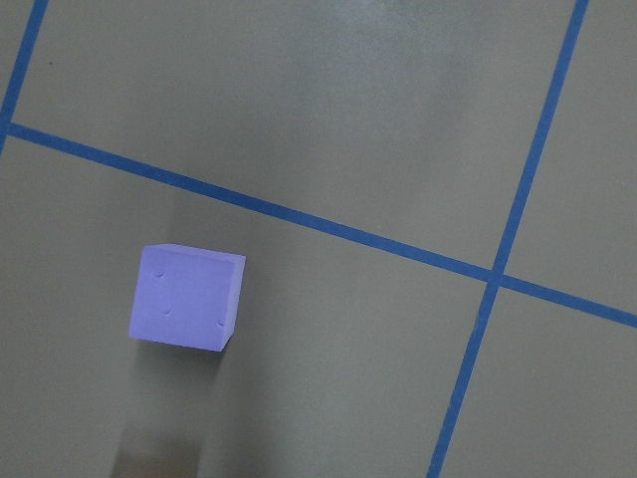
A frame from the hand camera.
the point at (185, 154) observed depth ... 0.365 meters.
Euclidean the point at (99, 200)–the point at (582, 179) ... 0.395 meters.
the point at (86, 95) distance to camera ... 0.360 meters.
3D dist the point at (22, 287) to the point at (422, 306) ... 0.320 meters.
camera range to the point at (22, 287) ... 0.361 meters.
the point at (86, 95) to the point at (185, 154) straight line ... 0.090 meters.
